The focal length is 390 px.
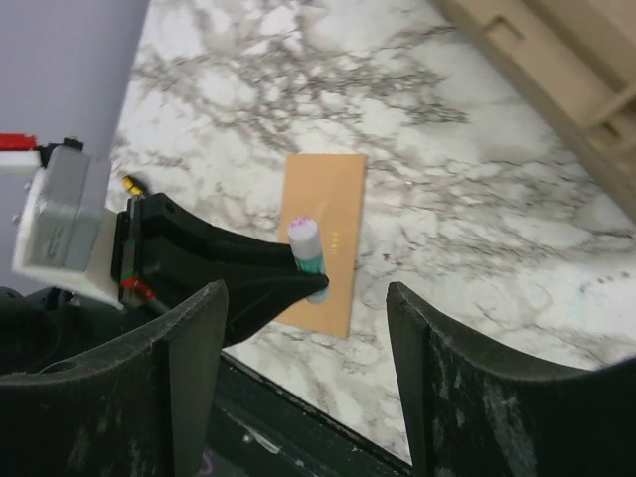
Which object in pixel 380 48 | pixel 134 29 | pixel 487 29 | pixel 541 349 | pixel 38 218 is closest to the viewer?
pixel 38 218

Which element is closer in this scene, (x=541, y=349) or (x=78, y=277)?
(x=78, y=277)

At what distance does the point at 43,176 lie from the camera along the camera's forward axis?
0.522ft

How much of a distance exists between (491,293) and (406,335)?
32.6 centimetres

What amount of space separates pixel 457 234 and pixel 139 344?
0.380 meters

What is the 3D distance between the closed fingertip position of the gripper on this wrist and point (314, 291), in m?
0.127

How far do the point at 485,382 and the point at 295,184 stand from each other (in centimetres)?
45.8

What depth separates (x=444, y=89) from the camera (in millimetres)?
426

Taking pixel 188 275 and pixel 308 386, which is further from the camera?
pixel 308 386

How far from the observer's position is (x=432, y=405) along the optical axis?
0.090 metres

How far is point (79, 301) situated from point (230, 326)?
0.089 m

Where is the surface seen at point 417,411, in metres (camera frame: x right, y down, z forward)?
(0.026, 0.046, 0.105)

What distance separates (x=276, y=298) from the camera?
263 mm

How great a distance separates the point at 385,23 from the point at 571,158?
25.8 centimetres

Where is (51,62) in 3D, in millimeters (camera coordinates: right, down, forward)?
(-411, -273, 585)

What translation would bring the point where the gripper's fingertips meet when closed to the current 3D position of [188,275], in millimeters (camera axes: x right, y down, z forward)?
(-65, -1, 59)

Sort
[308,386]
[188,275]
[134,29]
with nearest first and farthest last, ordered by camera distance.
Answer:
[188,275]
[308,386]
[134,29]

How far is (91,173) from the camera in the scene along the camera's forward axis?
0.562 feet

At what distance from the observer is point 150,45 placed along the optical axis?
63.0cm

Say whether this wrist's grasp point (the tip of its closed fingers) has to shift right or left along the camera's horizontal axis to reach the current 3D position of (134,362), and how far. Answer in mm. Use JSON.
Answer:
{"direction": "left", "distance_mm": 32}

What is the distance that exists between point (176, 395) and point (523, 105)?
41.8cm

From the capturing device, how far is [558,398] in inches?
1.76

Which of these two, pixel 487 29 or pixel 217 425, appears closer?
pixel 487 29

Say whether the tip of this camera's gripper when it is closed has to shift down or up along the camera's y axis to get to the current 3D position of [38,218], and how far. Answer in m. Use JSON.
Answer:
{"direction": "up", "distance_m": 0.029}

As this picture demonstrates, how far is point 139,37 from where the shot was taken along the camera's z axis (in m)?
0.682

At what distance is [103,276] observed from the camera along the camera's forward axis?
0.622 ft

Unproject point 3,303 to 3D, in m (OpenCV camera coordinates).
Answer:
(-0.162, 0.032, 0.196)
